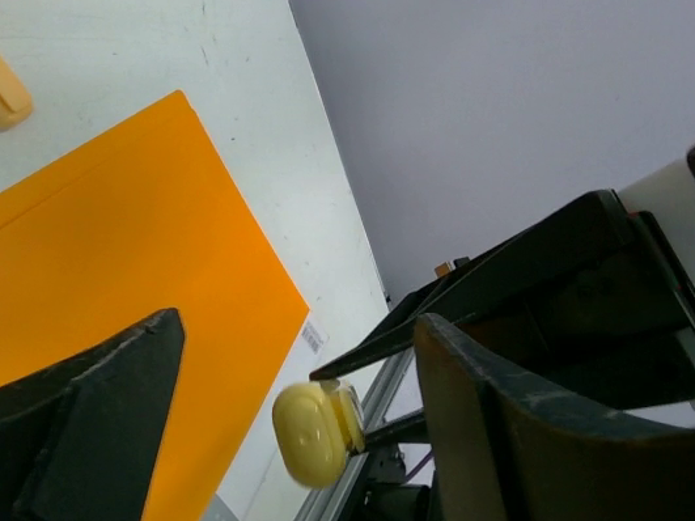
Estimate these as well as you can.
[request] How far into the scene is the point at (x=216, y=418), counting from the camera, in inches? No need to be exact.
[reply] 13
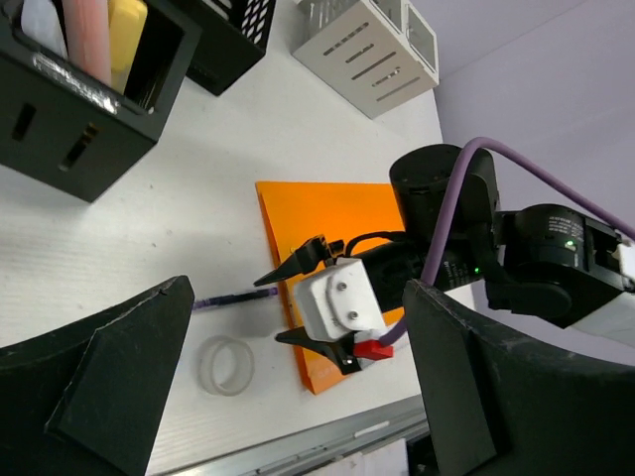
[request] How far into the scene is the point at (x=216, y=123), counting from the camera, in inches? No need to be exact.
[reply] 17
